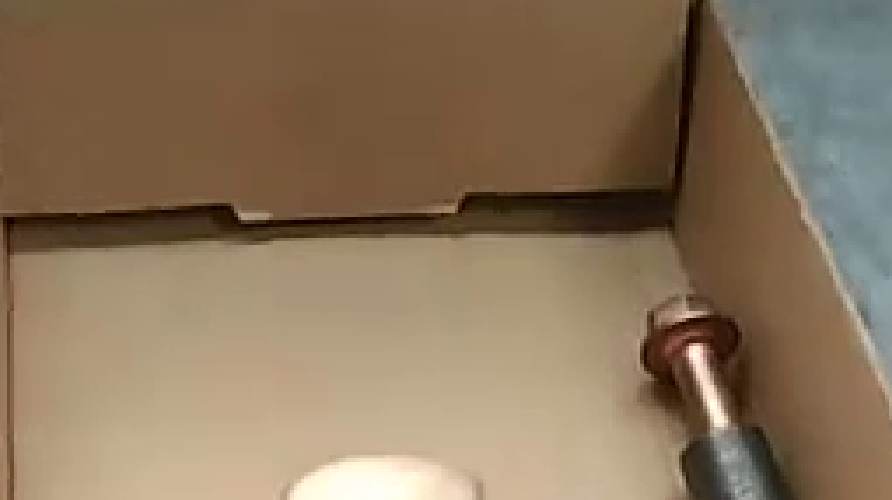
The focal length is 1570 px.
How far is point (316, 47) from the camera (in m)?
0.325
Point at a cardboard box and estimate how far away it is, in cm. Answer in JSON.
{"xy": [288, 222], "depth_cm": 34.9}
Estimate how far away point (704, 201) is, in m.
0.341
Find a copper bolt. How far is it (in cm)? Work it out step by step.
Location: (694, 337)
Edges: (687, 413), (693, 295)
Apparent span = sqrt((693 - 687)^2 + (413 - 295)^2) = 118 px
Real span: about 2.4 cm
Distance = focal length * real span / apparent span = 1570 * 2.4 / 118 = 31.9 cm
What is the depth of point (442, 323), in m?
0.336
